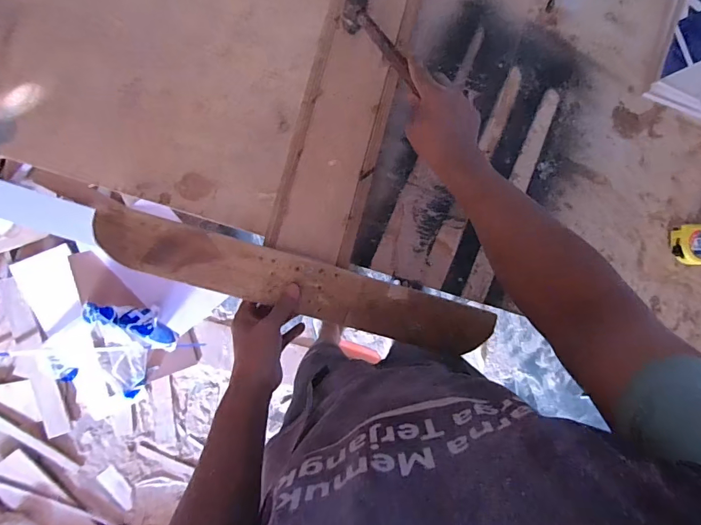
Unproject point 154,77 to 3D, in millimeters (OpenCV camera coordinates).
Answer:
(-278, -267, 579)

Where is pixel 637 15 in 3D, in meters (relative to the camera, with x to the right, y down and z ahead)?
(0.483, -0.417, 0.620)

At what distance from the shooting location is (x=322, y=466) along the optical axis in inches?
12.83

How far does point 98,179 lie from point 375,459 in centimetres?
52.0

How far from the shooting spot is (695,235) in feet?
2.015

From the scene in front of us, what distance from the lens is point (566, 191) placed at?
63.7 centimetres

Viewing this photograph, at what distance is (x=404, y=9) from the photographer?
55.5 cm

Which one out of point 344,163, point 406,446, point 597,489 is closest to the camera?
point 597,489

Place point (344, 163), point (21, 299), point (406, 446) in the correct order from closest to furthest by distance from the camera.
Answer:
point (406, 446)
point (344, 163)
point (21, 299)

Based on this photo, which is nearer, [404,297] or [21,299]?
[404,297]

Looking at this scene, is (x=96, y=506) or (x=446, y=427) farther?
(x=96, y=506)

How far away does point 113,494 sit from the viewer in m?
1.416

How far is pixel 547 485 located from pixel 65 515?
1719 mm

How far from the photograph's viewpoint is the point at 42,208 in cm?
130.2

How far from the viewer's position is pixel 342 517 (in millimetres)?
258

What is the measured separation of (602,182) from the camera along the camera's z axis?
25.12 inches

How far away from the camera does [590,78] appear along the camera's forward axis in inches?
24.58

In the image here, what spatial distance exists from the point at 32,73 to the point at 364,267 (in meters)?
0.535

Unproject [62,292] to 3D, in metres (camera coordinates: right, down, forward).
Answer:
(-0.892, 0.090, 1.322)

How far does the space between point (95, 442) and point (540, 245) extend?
61.12 inches

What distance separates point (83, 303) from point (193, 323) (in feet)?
1.039

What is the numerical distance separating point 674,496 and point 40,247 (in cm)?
160.6
